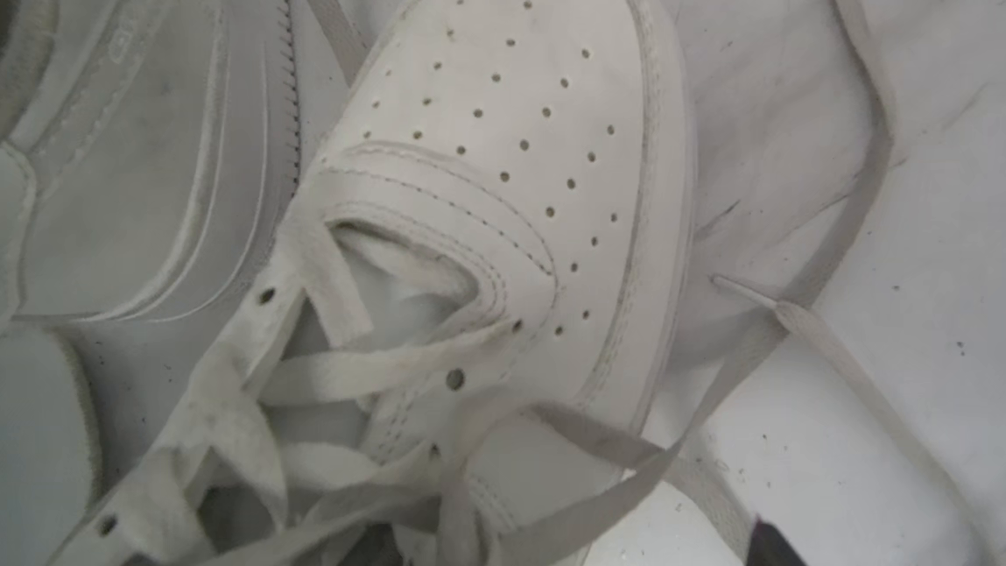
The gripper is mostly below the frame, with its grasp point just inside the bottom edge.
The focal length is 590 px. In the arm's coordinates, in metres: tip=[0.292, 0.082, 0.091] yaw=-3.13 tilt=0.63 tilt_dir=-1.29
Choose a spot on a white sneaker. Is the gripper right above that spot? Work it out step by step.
White sneaker: at (26, 93)
Spot straight below the gripper: (627, 451)
Gap right in the image ≈ -0.113 m
Gap up in the image ≈ 0.077 m
Image right, in the arm's axes = (cos(yaw), sin(yaw)) = (cos(-3.13), sin(-3.13)) = (-1.000, -0.012)
Image up, in the arm's axes = (-sin(yaw), cos(yaw)) = (0.012, -1.000)
Move = gap right × image right + gap up × image up = -0.113 × (-1.000, -0.012) + 0.077 × (0.012, -1.000) = (0.114, -0.076) m
New position = tip + move = (0.292, 0.082) + (0.114, -0.076) = (0.406, 0.006) m
Distance to move = √(0.114² + (-0.076)²) = 0.137 m
Lined up (within 0.02 m)? 0.137 ≥ 0.02, so no
